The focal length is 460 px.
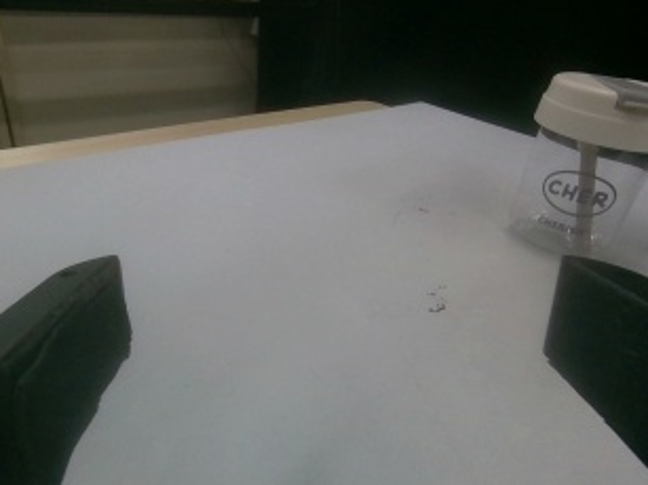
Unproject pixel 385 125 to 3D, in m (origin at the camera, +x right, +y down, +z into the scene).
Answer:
(0.076, -0.147, 0.581)

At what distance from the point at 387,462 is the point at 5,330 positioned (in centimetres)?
15.1

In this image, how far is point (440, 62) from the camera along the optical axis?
40.24 inches

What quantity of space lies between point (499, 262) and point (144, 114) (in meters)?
1.53

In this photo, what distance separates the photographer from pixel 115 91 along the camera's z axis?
1.46 metres

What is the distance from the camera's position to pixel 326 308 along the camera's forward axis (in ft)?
0.82

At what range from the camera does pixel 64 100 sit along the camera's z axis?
53.36 inches

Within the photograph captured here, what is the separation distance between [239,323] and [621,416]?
17.5cm

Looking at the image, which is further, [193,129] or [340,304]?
[193,129]

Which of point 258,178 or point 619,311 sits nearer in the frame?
point 619,311

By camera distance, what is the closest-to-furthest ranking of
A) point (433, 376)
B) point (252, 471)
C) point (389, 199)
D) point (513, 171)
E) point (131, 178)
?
1. point (252, 471)
2. point (433, 376)
3. point (131, 178)
4. point (389, 199)
5. point (513, 171)

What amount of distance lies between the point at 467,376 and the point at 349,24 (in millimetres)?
1216

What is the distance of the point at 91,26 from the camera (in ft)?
4.32

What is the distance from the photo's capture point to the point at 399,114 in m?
0.64

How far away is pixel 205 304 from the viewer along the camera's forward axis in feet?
0.78

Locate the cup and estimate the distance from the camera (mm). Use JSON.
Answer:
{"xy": [598, 167], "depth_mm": 314}

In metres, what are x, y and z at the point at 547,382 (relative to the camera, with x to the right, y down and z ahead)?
(0.107, 0.067, 0.227)

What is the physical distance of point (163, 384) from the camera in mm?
188
